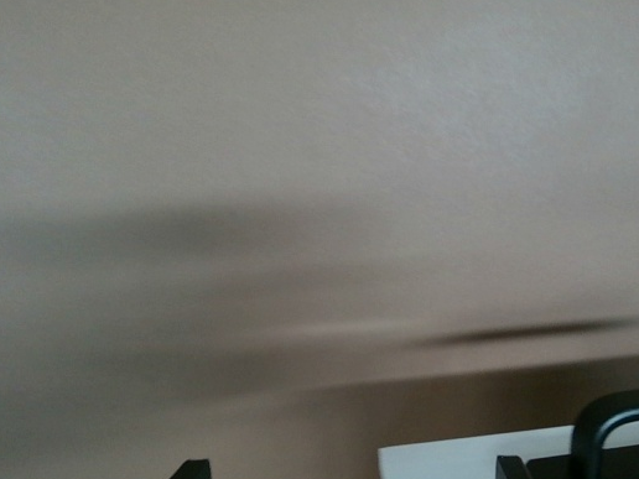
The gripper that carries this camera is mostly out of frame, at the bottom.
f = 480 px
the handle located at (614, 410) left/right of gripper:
Right
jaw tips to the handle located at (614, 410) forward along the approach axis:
3 centimeters
